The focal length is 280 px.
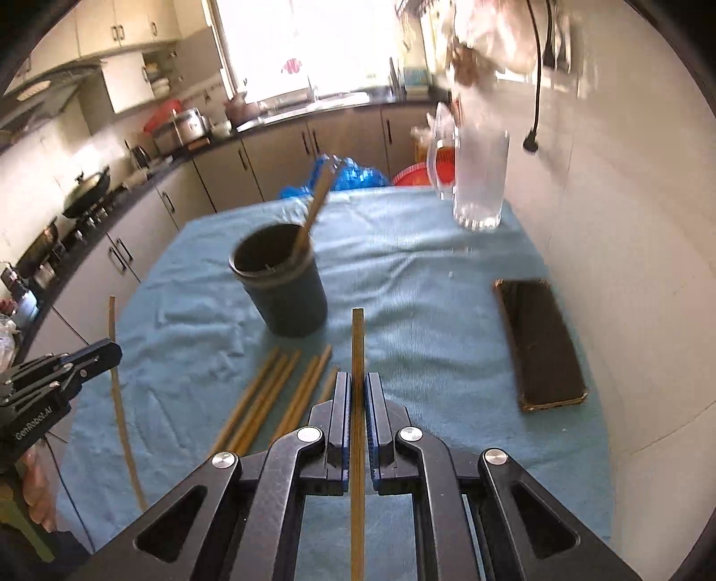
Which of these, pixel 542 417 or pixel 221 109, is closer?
pixel 542 417

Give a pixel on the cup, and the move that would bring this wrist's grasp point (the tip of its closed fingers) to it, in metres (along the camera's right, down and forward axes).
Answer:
[282,282], offset (-0.062, -0.059, 0.103)

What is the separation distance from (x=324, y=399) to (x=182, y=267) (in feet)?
1.262

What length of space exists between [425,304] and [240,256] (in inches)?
8.02

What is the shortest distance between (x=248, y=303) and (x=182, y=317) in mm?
113

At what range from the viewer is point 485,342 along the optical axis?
257 mm

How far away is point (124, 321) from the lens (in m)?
0.371

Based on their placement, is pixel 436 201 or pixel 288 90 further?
pixel 288 90

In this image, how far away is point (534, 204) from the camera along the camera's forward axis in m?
0.503

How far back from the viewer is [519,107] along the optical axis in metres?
0.427

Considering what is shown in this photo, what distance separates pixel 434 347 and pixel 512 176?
0.614 metres

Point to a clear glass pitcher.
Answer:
[477,179]

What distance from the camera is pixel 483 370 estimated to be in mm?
238

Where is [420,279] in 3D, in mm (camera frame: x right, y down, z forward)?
(82, -35, 326)

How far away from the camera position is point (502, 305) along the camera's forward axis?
275 mm

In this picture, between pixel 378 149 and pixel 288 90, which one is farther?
pixel 288 90

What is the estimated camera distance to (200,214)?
138.4 centimetres

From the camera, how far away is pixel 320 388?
254 mm

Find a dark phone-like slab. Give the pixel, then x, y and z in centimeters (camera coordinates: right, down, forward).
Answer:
(537, 344), at (18.9, 3.7, 23.3)

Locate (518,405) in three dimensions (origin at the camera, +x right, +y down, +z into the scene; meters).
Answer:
(0.152, 0.089, 0.207)
